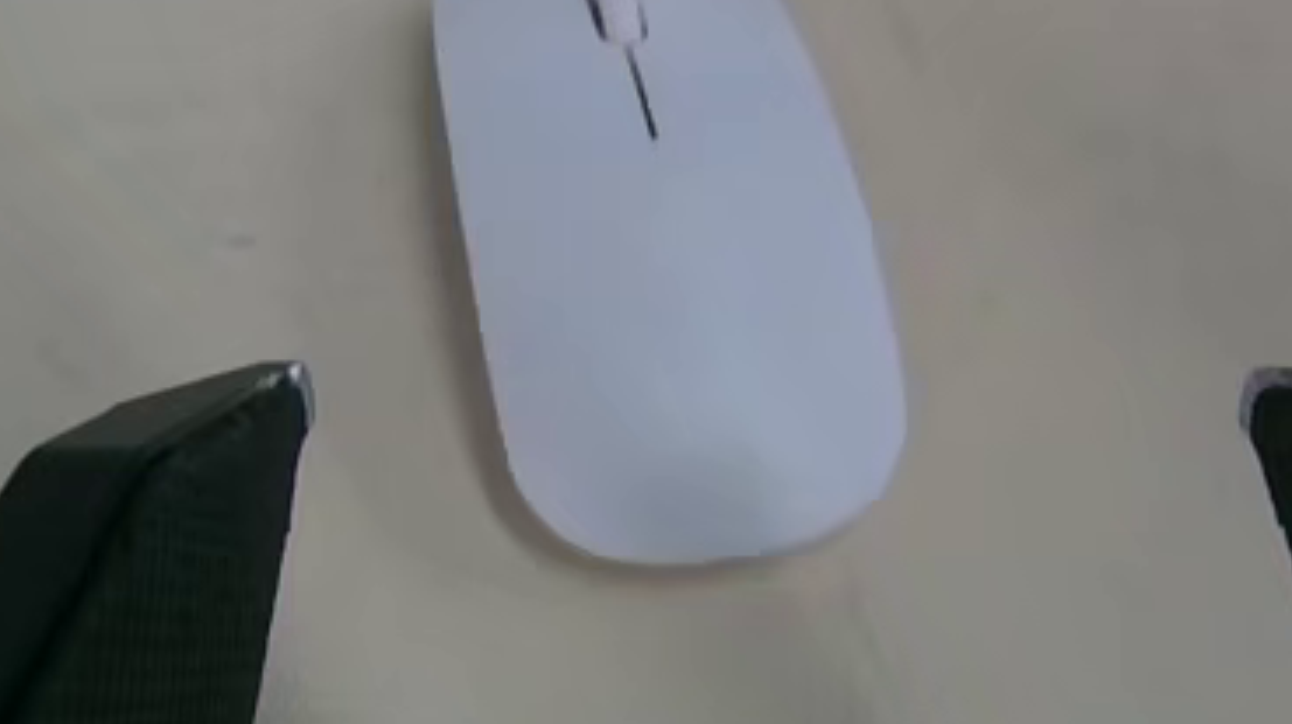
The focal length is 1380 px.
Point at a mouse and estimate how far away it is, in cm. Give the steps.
Position in the image: (674, 260)
Opposite edges: (474, 282), (867, 211)
Apparent size = √((867 − 474)² + (282 − 211)²) = 399 px
Real size ≈ 5.5 cm
Distance = focal length × real size ÷ apparent size = 1380 × 5.5 ÷ 399 = 19.0 cm
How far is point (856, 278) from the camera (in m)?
0.189
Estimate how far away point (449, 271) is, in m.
0.194
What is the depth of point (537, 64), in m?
0.214
